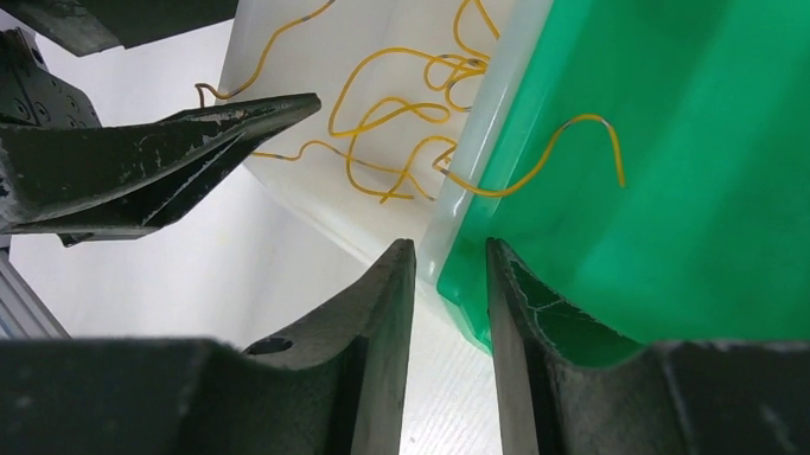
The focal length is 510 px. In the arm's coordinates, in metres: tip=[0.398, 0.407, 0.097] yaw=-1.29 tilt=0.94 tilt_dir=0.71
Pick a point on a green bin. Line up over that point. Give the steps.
Green bin: at (759, 141)
Spot straight below the gripper: (454, 245)
Gap right in the image ~ 0.079 m
Gap up in the image ~ 0.032 m
Image right, in the arm's axes = (cos(yaw), sin(yaw)) = (cos(-1.29), sin(-1.29)) = (0.277, -0.961)
Image up, in the arm's axes = (-sin(yaw), cos(yaw)) = (0.961, 0.277)
Move = gap right * image right + gap up * image up = 0.079 * (0.277, -0.961) + 0.032 * (0.961, 0.277) = (0.053, -0.067) m
New position = tip + move = (0.398, 0.407) + (0.053, -0.067) = (0.451, 0.340) m
Distance to move = sqrt(0.053**2 + (-0.067)**2) = 0.085 m
Lined up to begin with (within 0.02 m)? 0.085 >= 0.02, so no
